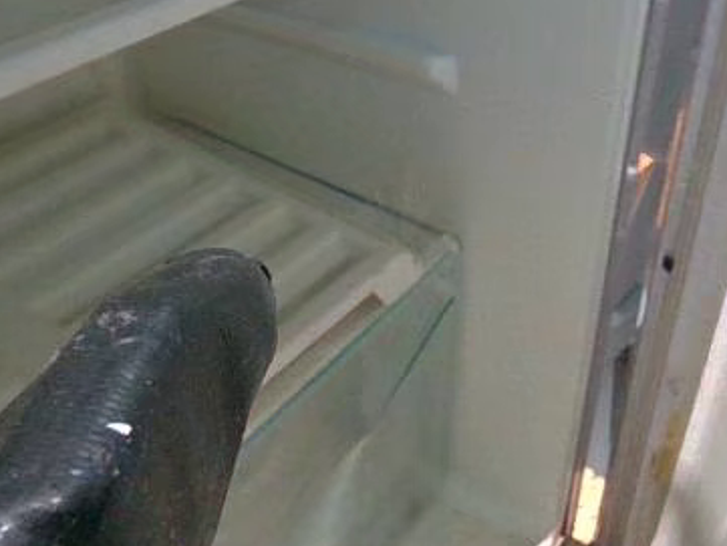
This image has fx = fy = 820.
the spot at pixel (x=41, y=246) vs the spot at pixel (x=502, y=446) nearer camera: The spot at pixel (x=41, y=246)
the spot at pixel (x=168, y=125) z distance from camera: 509 millimeters
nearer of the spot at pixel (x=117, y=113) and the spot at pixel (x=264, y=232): The spot at pixel (x=264, y=232)
